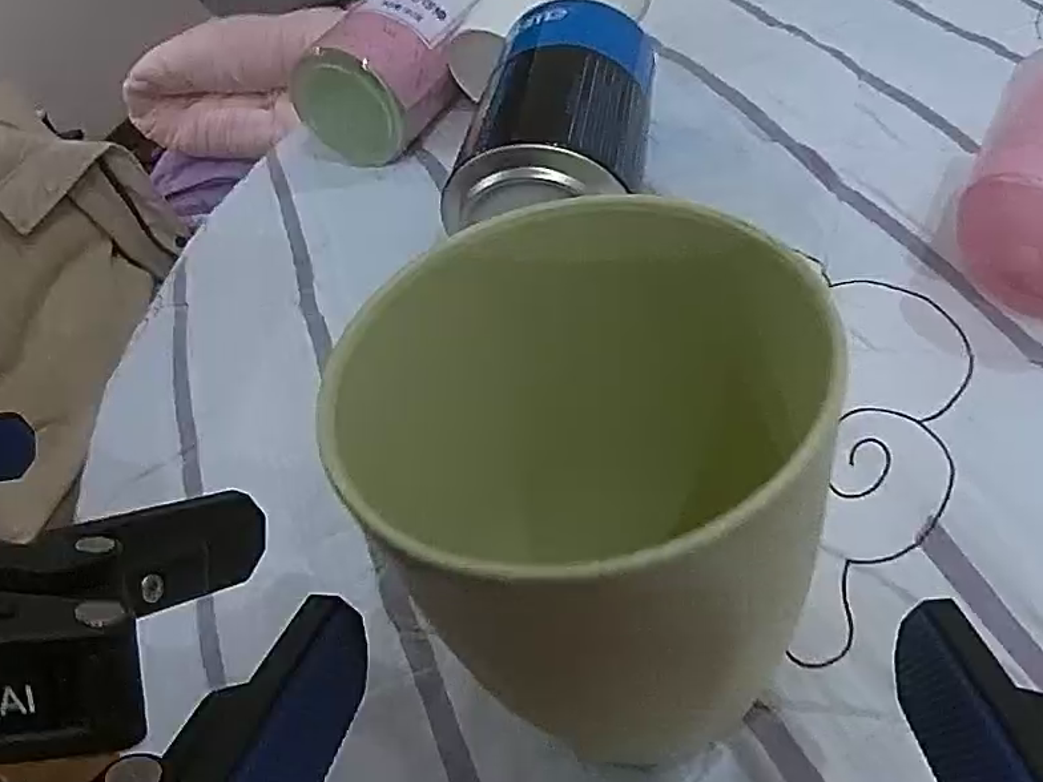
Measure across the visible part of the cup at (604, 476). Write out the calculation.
Physical size ≈ 7.2 cm
Opposite edges: (318, 433), (825, 510)
Size in the image = √((825 − 318)² + (510 − 433)²) = 513 px
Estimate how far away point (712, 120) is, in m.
0.33
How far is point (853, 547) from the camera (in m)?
0.20
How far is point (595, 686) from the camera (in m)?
0.12
